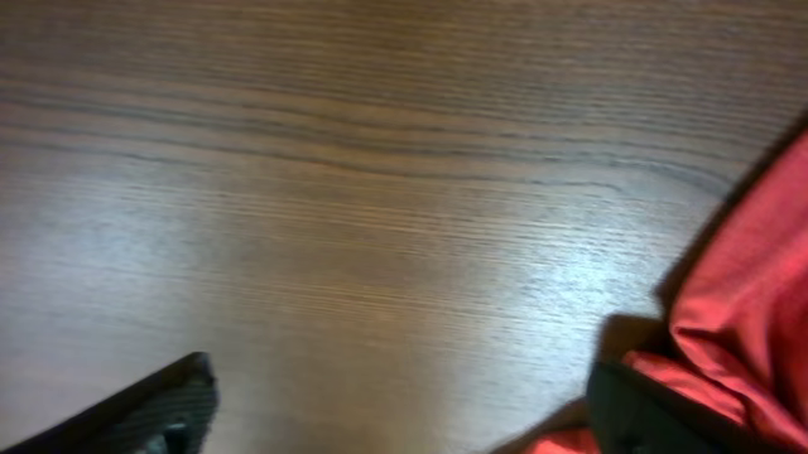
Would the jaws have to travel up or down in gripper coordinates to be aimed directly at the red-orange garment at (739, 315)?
down
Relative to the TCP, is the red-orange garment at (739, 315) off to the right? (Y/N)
Y
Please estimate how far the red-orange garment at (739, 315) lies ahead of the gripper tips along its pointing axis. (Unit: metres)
0.078
